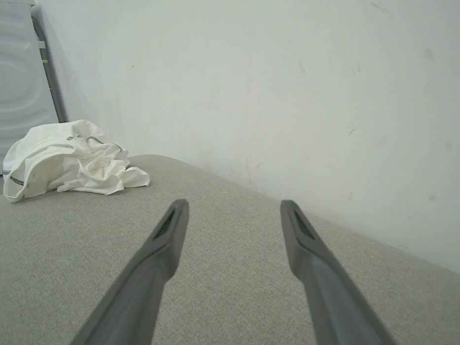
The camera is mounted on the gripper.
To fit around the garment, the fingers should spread five inches.
